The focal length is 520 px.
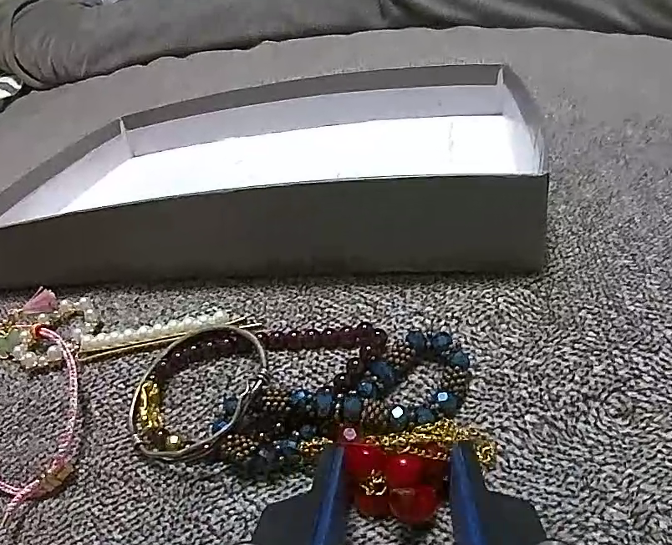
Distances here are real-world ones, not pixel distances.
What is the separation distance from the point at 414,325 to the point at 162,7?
1.091 meters

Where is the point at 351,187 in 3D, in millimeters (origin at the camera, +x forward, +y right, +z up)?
(162, 5, 27)

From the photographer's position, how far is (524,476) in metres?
0.113

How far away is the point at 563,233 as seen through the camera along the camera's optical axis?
0.186 m

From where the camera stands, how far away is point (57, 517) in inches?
5.06

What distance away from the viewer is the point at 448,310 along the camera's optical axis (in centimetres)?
16.1

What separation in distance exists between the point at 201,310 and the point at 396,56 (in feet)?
1.474

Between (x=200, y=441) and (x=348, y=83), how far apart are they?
26.5 cm

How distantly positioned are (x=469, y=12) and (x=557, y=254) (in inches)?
25.14

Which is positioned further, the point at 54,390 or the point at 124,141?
the point at 124,141

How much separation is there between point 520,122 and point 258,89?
18.3 cm

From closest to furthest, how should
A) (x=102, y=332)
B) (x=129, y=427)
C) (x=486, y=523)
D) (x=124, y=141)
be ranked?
1. (x=486, y=523)
2. (x=129, y=427)
3. (x=102, y=332)
4. (x=124, y=141)

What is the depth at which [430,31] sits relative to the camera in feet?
2.199

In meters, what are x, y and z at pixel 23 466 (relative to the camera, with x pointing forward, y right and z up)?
(0.142, -0.108, -0.061)

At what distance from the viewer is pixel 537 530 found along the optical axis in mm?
79

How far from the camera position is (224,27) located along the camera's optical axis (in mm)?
832

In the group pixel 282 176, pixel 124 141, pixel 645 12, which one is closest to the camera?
pixel 282 176

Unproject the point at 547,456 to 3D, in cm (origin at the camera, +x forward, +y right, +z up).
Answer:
(11.6, 5.3, -4.6)

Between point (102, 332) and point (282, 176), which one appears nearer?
point (102, 332)

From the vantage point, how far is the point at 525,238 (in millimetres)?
160

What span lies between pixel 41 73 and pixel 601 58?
1.169m

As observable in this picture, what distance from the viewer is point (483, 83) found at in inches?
12.11

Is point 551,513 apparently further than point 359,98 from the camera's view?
No
